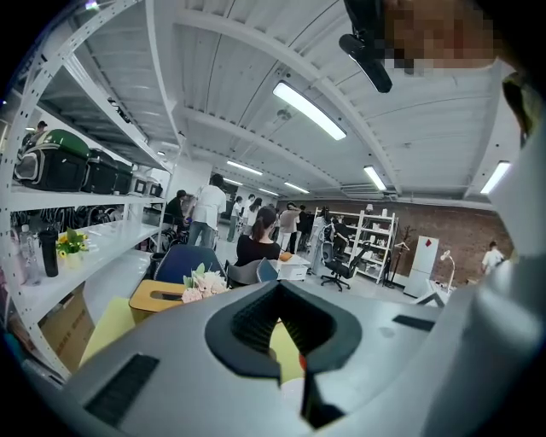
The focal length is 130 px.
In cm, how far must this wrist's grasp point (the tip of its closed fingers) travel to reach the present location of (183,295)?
24.5

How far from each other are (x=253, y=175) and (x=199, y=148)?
2232 mm

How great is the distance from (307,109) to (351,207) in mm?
4033

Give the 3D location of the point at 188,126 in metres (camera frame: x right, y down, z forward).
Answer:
(-2.253, -2.383, 2.587)

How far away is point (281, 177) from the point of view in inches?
185.91

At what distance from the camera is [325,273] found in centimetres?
293.7

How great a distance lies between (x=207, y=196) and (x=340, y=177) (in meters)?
3.912

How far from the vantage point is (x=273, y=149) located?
2.949 meters

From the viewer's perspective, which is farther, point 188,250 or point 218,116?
point 218,116

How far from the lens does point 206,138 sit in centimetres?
316.5

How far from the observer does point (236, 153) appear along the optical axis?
389.0cm

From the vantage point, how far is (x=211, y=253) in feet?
2.731

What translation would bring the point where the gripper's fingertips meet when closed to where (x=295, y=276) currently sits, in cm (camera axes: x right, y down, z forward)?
(39.3, 104.8, 217.2)

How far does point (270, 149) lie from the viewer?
9.708ft

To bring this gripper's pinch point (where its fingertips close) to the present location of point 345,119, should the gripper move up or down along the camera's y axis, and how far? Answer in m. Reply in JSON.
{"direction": "up", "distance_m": 1.599}

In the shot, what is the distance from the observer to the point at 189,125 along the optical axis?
2.559 m

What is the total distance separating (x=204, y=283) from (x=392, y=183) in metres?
4.165

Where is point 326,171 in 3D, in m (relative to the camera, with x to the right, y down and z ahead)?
(1.623, -1.453, 3.734)

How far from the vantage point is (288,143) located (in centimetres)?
283.7

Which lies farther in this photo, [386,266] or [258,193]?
[258,193]

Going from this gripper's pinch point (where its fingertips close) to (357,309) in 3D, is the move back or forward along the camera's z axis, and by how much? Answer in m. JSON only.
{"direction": "back", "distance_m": 0.058}

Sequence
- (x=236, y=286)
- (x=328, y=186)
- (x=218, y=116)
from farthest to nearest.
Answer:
(x=328, y=186)
(x=218, y=116)
(x=236, y=286)

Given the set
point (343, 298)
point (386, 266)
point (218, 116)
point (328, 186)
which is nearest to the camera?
point (343, 298)

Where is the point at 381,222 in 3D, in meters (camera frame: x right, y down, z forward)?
(3.384, 0.149, 3.373)

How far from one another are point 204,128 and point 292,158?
2428 millimetres

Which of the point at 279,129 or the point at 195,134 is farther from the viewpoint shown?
the point at 195,134

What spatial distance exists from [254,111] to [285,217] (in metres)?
2.557
